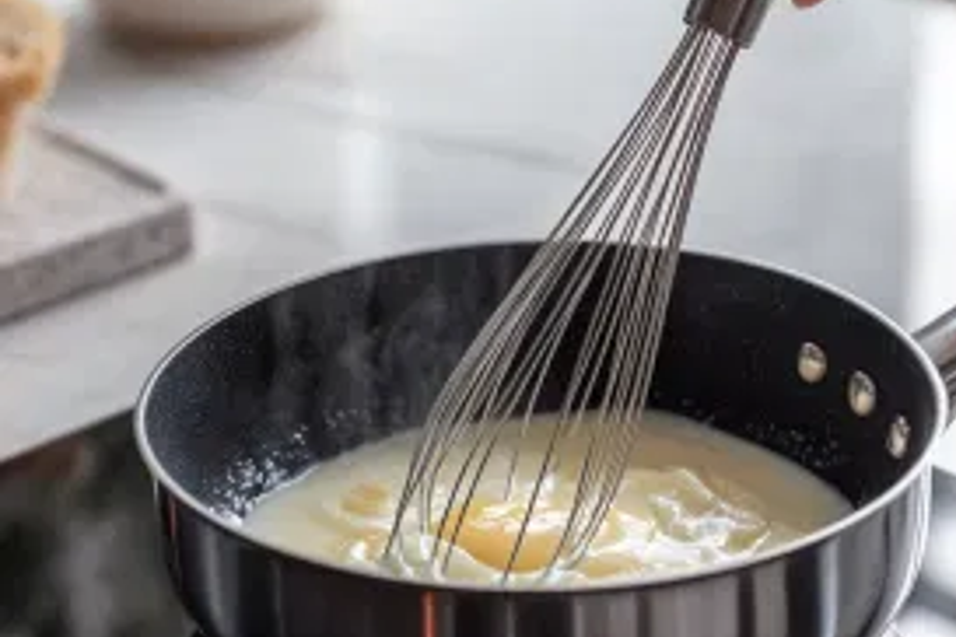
From the camera, how far is the yellow liquid? Reply in plain English.
Somewhere near 3.9 feet.
Give me the depth of the metal whisk. Reply in plain English.
Somewhere near 4.1 feet.
What is the real-world size of the yellow liquid at its longest? Reply in plain English.
0.5 feet or so.
The pan rim, length end to end? Reply in plain English.
Best guess, 0.6 feet.
